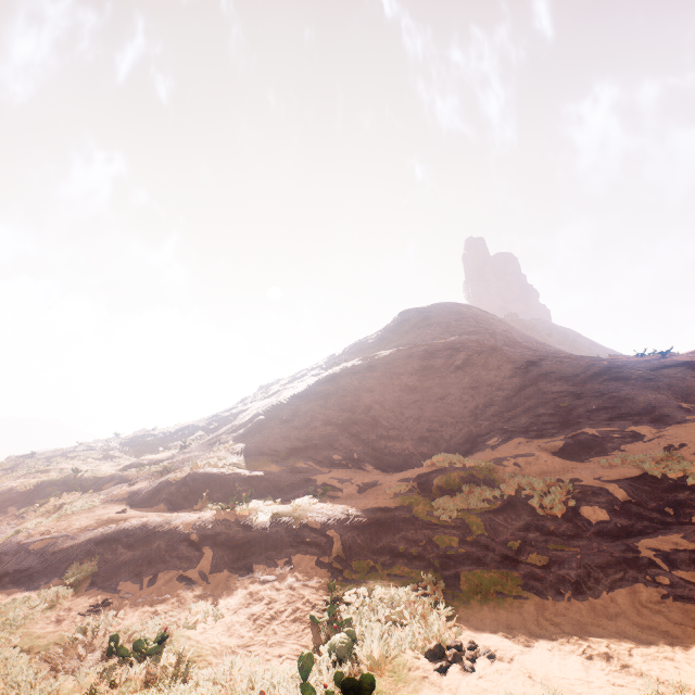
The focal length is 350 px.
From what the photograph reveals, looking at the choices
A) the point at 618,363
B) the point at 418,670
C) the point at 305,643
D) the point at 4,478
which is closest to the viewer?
the point at 418,670

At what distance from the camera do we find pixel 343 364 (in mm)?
22484

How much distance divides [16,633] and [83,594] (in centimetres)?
132

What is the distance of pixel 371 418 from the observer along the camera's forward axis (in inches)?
651

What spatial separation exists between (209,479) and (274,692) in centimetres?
950

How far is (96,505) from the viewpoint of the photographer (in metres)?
13.3

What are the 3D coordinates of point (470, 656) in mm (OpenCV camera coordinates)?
(1557, 3904, 4391)

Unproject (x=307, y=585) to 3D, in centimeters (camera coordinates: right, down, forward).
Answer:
(-75, 453, 661)

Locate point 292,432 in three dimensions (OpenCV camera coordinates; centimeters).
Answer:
(-253, 393, 1602)

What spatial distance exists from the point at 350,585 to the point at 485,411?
36.2 feet

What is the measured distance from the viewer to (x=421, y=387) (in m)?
17.9

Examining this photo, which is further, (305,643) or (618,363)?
(618,363)

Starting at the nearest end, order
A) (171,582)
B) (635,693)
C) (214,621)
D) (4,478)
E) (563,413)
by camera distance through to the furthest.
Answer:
(635,693), (214,621), (171,582), (563,413), (4,478)

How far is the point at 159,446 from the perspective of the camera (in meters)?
28.5

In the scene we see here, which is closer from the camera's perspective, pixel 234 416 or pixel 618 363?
pixel 618 363

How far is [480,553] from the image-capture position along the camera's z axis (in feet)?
22.1

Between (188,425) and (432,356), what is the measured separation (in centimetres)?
2466

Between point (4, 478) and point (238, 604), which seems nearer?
point (238, 604)

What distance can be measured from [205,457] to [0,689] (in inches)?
407

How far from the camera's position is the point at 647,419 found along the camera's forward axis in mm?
10969

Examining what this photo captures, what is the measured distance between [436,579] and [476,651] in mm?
1755

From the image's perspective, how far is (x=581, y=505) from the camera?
723cm

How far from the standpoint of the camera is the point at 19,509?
15.2 meters
